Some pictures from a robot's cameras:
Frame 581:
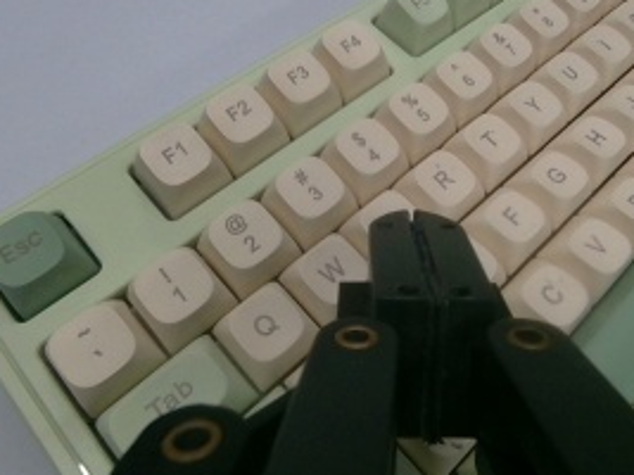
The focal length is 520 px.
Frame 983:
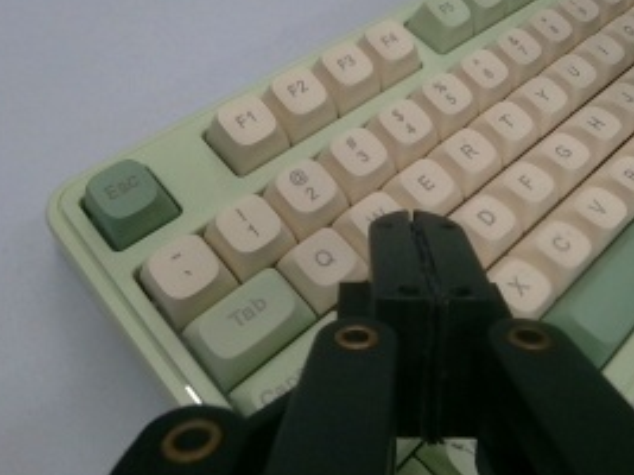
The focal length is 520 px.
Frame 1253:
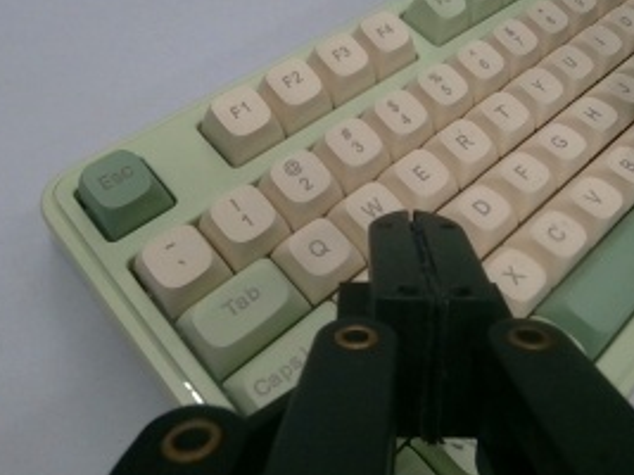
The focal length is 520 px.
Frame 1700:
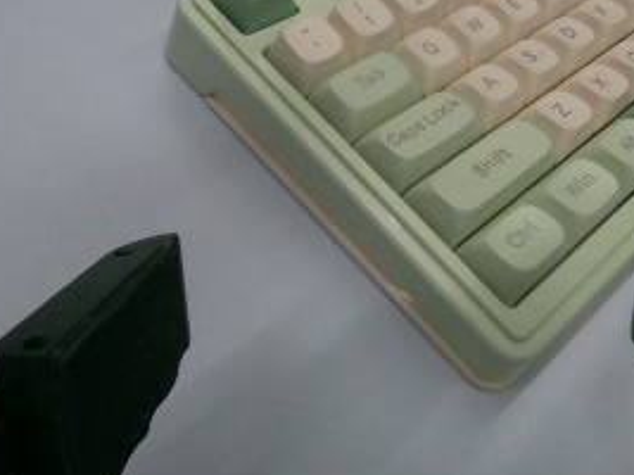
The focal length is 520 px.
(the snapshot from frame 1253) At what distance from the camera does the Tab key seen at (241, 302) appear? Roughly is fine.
~123 millimeters

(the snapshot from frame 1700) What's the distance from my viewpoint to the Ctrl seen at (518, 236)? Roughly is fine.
~117 millimeters

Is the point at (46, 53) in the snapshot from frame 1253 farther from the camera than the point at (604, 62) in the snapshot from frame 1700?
Yes

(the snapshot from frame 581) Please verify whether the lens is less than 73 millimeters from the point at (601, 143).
No

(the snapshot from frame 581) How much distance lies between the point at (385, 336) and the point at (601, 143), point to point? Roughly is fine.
~102 millimeters

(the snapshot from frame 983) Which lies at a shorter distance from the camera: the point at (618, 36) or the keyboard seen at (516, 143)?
The keyboard seen at (516, 143)

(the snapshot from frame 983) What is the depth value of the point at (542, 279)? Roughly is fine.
~130 millimeters

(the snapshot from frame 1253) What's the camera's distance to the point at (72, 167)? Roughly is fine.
~146 millimeters

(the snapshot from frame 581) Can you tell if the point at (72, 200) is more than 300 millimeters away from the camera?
No

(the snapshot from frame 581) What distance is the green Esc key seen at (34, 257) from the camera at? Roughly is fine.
~113 millimeters

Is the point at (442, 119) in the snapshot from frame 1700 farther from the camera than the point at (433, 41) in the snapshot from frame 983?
No

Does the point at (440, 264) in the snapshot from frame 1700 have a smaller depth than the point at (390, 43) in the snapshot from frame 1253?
Yes

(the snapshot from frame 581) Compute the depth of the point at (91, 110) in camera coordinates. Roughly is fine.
~183 millimeters

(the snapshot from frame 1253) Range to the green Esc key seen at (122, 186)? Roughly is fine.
~133 millimeters

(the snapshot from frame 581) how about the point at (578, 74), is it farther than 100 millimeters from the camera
Yes

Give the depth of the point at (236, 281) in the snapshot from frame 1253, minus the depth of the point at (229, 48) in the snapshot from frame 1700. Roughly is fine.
-20 millimeters

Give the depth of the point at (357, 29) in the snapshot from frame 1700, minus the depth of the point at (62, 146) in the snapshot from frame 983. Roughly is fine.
-50 millimeters

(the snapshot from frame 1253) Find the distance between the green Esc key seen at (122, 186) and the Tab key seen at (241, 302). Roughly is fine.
~43 millimeters

